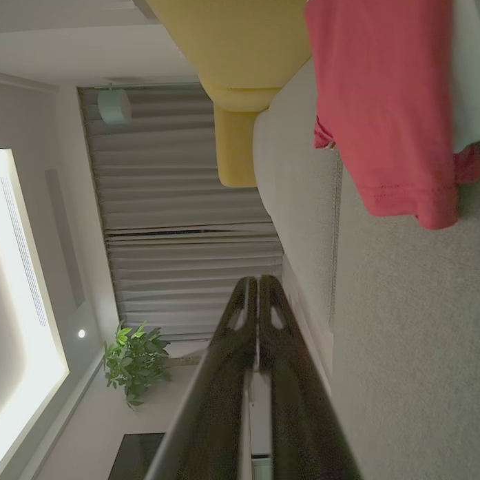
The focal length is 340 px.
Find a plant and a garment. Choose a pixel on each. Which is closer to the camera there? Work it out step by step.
Plant: at (136, 355), depth ≈ 338.6 cm
Garment: at (381, 26), depth ≈ 15.1 cm
Comparison: 15.1 < 338.6
Closer to the camera: garment
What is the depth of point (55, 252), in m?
3.36
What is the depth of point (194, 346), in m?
4.21
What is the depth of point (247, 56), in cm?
83.3
